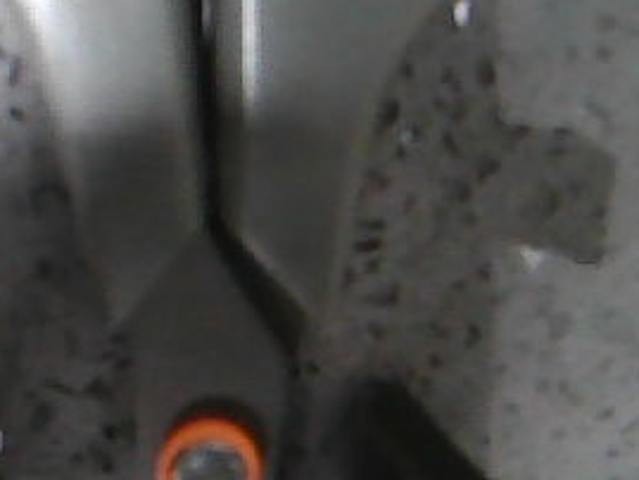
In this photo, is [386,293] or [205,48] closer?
[205,48]

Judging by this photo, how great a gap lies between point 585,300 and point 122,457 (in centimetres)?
5.1

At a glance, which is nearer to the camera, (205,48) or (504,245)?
(205,48)

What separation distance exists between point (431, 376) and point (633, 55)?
0.125 ft

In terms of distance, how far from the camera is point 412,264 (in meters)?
0.122

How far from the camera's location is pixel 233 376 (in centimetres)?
11.2

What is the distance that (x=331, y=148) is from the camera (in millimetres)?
105

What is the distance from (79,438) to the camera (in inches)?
4.76

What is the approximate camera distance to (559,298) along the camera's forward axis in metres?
0.126

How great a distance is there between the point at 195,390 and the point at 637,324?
4.8 centimetres

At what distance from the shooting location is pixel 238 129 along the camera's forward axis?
0.335 feet

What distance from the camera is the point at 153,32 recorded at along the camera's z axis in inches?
3.80

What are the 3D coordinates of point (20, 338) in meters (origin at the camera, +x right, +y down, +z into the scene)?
(-0.030, 0.010, 0.116)

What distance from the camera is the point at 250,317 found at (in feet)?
0.360

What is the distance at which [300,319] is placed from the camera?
0.369ft

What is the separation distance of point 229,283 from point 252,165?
0.012 metres

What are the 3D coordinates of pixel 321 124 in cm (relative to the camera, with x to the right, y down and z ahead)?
(0.0, -1.0, 10.4)

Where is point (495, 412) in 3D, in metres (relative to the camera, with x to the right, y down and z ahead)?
(0.018, 0.018, 0.130)
